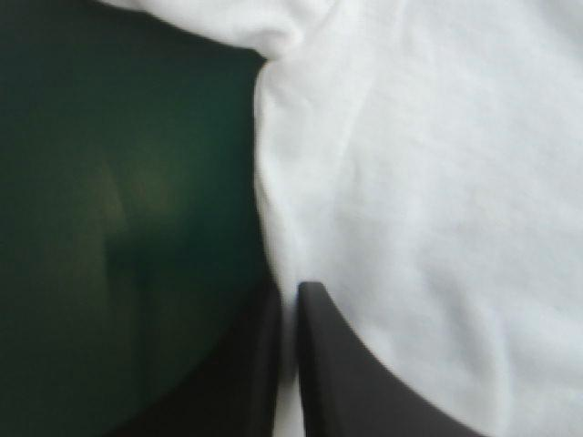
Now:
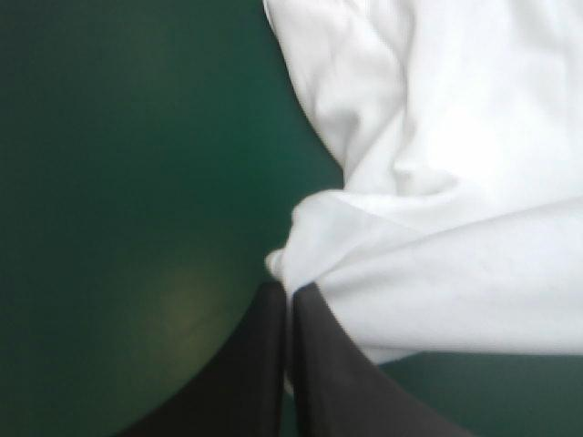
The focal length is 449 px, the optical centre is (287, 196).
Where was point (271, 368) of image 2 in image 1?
on the gripper
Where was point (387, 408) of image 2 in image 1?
on the gripper
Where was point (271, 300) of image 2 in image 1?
on the gripper
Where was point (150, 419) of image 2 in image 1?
on the gripper
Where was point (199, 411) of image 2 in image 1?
on the gripper
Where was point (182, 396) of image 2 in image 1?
on the gripper
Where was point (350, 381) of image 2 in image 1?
on the gripper
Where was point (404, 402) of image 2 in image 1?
on the gripper
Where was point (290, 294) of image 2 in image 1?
on the gripper
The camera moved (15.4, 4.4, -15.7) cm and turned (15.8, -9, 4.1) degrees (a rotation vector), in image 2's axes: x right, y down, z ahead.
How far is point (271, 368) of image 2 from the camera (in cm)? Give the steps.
Same point in image 1: it moves with the camera, so can't triangulate
Depth by eye ~ 7.8 cm
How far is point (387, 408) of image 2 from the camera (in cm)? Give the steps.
Same point in image 1: it moves with the camera, so can't triangulate
Depth by eye ~ 6.5 cm
